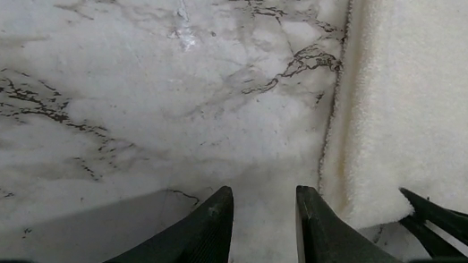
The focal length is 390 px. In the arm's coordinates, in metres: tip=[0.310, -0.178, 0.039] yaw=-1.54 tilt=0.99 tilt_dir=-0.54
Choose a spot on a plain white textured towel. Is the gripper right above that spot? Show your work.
Plain white textured towel: pixel (406, 136)
Where the gripper would land: (222, 183)
Error right in the image ~ 0.116 m
Error up in the image ~ 0.016 m
Image right, in the arm's axes = (cos(yaw), sin(yaw)) = (cos(-1.54), sin(-1.54)) = (0.031, -1.000)
Image up, in the arm's axes = (-sin(yaw), cos(yaw)) = (1.000, 0.031)
Move = error right * image right + error up * image up = 0.116 * (0.031, -1.000) + 0.016 * (1.000, 0.031) = (0.020, -0.116) m
New position = tip + move = (0.310, -0.178) + (0.020, -0.116) = (0.330, -0.294) m
Distance to move = sqrt(0.020**2 + (-0.116)**2) = 0.118 m
Lined up (within 0.02 m)? 0.118 >= 0.02, so no
